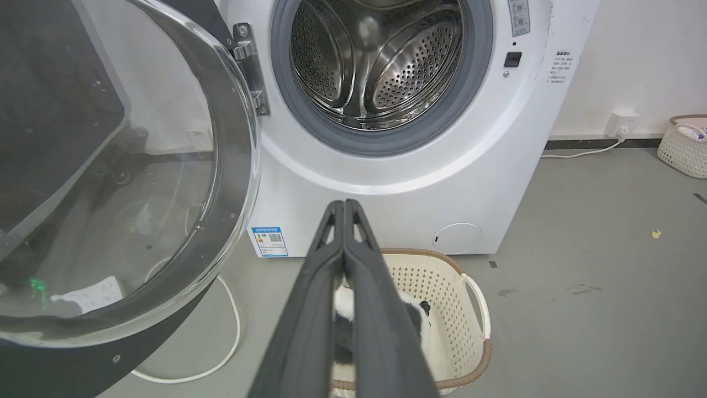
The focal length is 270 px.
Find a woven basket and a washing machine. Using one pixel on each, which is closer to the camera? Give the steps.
Woven basket: pixel (431, 278), depth ≈ 54.7 cm
Washing machine: pixel (416, 86), depth ≈ 48.0 cm
Comparison: 48.0 < 54.7
Closer: washing machine
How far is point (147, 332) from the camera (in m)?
0.308
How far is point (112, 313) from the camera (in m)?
0.214
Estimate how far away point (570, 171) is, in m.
0.956
